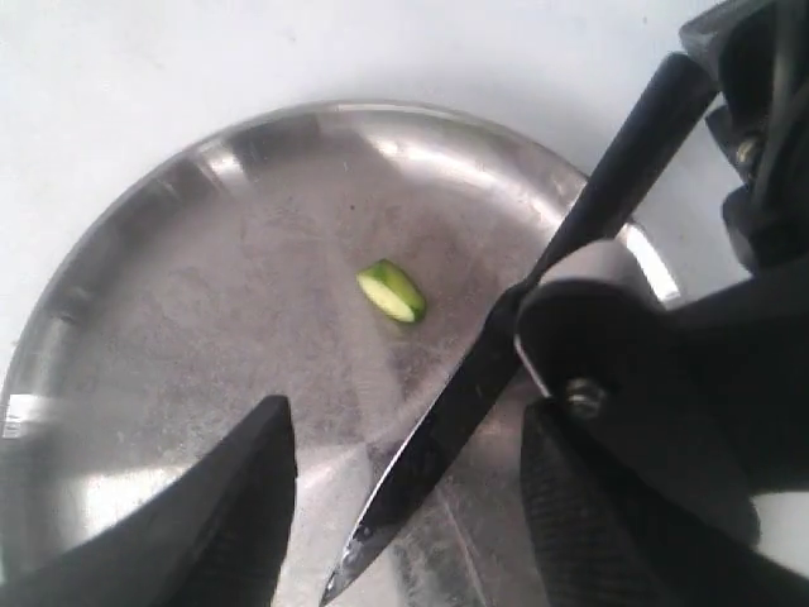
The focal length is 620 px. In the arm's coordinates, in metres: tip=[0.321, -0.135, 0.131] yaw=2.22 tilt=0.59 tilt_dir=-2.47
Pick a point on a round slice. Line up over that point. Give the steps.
Round slice: at (388, 287)
Going straight down, the gripper lands at: (410, 433)
Offset right in the image ≈ -0.008 m
Offset up in the image ≈ 0.050 m
Image right, in the arm's axes = (cos(yaw), sin(yaw)) = (cos(2.22), sin(2.22)) = (-0.605, 0.797)
Image up, in the arm's axes = (-sin(yaw), cos(yaw)) = (-0.797, -0.605)
Move = offset right * image right + offset up * image up = -0.008 * (-0.605, 0.797) + 0.050 * (-0.797, -0.605) = (-0.035, -0.037) m
Target = tip + move = (0.321, -0.135) + (-0.035, -0.037) = (0.286, -0.172) m
Length of the move = sqrt((-0.035)^2 + (-0.037)^2) = 0.051 m
Lined up already (within 0.02 m)? 0.051 >= 0.02, so no
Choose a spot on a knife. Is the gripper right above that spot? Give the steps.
Knife: at (680, 91)
Going straight down, the gripper lands at: (410, 433)
Offset right in the image ≈ 0.088 m
Offset up in the image ≈ 0.111 m
Image right, in the arm's axes = (cos(yaw), sin(yaw)) = (cos(2.22), sin(2.22)) = (-0.605, 0.797)
Image up, in the arm's axes = (-sin(yaw), cos(yaw)) = (-0.797, -0.605)
Move = offset right * image right + offset up * image up = 0.088 * (-0.605, 0.797) + 0.111 * (-0.797, -0.605) = (-0.142, 0.003) m
Target = tip + move = (0.321, -0.135) + (-0.142, 0.003) = (0.179, -0.132) m
Length of the move = sqrt((-0.142)^2 + 0.003^2) = 0.142 m
Lined up (within 0.02 m)? 0.142 >= 0.02, so no
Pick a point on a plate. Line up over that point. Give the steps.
Plate: at (209, 297)
Going straight down, the gripper lands at: (410, 433)
Offset right in the image ≈ -0.077 m
Offset up in the image ≈ 0.049 m
Image right, in the arm's axes = (cos(yaw), sin(yaw)) = (cos(2.22), sin(2.22)) = (-0.605, 0.797)
Image up, in the arm's axes = (-sin(yaw), cos(yaw)) = (-0.797, -0.605)
Move = offset right * image right + offset up * image up = -0.077 * (-0.605, 0.797) + 0.049 * (-0.797, -0.605) = (0.008, -0.091) m
Target = tip + move = (0.321, -0.135) + (0.008, -0.091) = (0.329, -0.226) m
Length of the move = sqrt(0.008^2 + (-0.091)^2) = 0.091 m
Lined up already (within 0.02 m)? 0.091 >= 0.02, so no
